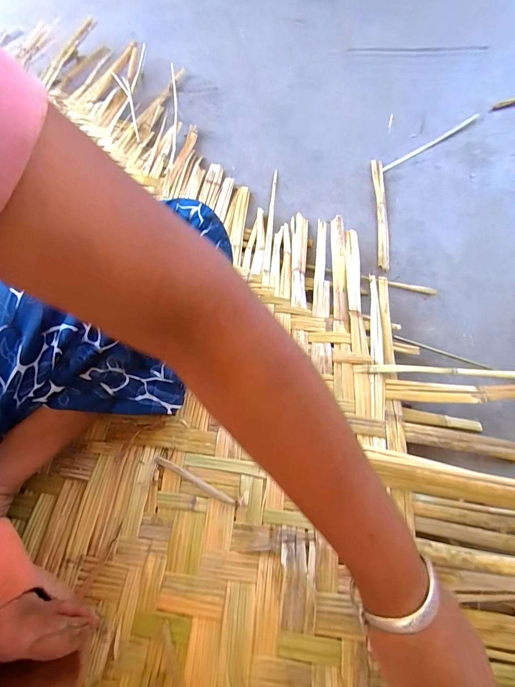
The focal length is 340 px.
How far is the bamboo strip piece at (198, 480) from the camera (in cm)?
33.9
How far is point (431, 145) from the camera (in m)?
0.68
